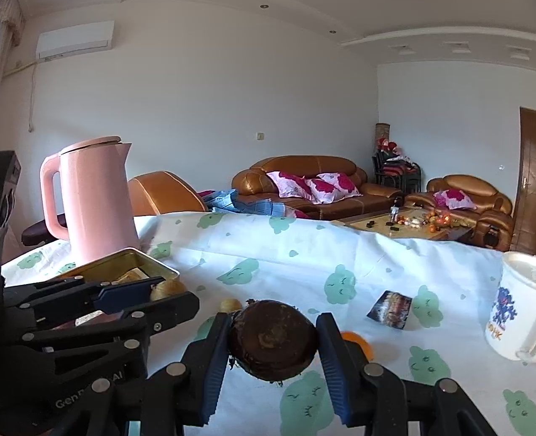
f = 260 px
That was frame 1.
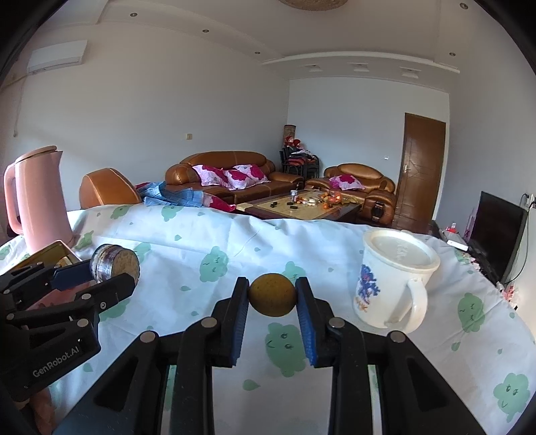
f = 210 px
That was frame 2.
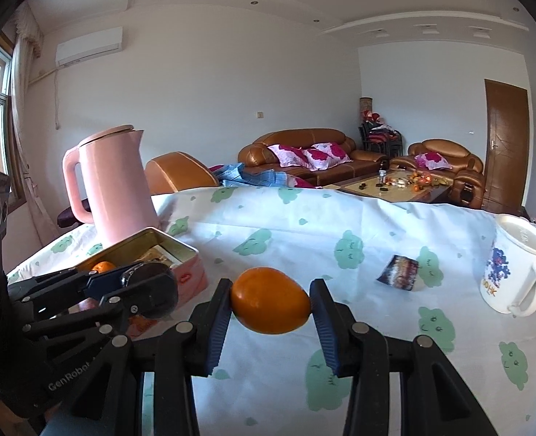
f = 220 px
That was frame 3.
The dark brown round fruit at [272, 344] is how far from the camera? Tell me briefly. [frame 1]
Somewhere near 0.10m.
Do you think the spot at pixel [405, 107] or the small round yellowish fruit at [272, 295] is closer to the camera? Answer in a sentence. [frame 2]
It's the small round yellowish fruit at [272, 295].
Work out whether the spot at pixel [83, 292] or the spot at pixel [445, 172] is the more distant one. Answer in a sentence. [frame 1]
The spot at pixel [445, 172] is deeper.
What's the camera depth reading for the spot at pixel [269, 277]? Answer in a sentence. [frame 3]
The camera is 0.11m from the spot at pixel [269, 277].
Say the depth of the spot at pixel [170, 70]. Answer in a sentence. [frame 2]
I'd estimate 1.90m.
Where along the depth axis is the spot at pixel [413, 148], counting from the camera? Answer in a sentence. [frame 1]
The spot at pixel [413, 148] sits about 3.71m away.
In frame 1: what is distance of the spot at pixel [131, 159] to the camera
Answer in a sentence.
The camera is 2.21m from the spot at pixel [131, 159].
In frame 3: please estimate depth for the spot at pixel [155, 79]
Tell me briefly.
Close to 1.91m.
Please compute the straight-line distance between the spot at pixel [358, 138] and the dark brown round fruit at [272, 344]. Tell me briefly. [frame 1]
About 4.31m.
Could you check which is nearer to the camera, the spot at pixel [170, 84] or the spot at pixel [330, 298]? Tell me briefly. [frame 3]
Going with the spot at pixel [330, 298].
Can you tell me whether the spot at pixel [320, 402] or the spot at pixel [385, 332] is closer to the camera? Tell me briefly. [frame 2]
The spot at pixel [320, 402], I think.
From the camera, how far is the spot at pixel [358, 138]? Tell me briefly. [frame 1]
Estimated at 3.91m.
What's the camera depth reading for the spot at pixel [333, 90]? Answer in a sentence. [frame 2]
I'd estimate 3.46m.
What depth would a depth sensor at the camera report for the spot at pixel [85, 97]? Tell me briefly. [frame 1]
1.81m, roughly.
